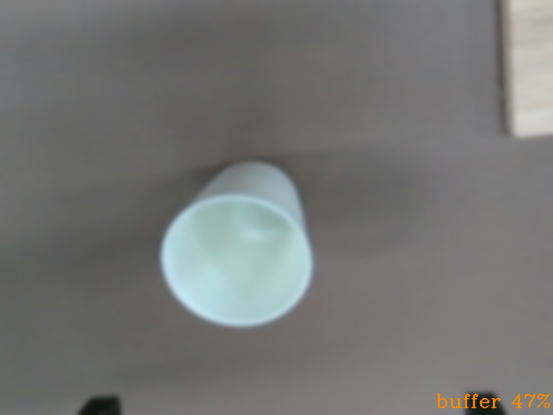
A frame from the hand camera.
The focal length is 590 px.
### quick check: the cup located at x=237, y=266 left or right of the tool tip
left

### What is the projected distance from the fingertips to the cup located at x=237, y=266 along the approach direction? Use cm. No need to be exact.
18

